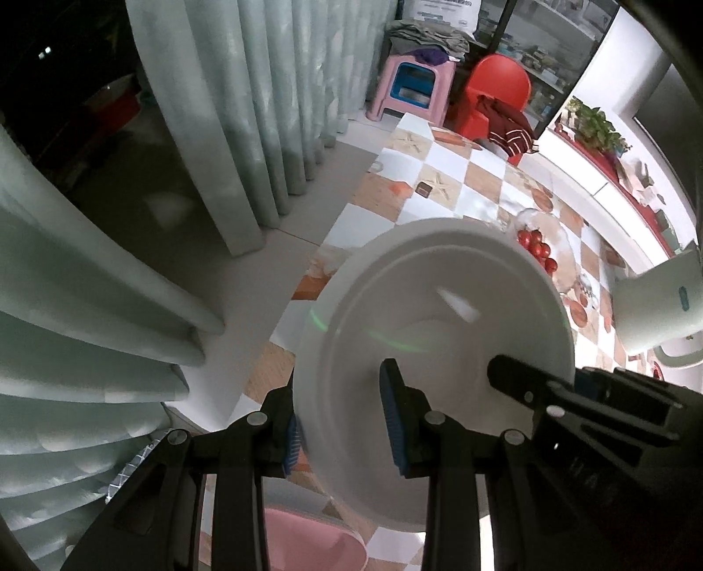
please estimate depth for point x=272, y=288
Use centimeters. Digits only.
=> 84.6
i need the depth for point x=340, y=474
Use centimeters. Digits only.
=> 8.1
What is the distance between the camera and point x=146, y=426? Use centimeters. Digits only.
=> 53.1
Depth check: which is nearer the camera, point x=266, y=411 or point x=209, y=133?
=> point x=266, y=411
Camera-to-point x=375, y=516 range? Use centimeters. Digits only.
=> 7.5
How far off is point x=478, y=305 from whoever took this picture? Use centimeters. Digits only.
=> 12.9
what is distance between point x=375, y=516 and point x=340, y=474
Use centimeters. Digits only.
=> 2.3
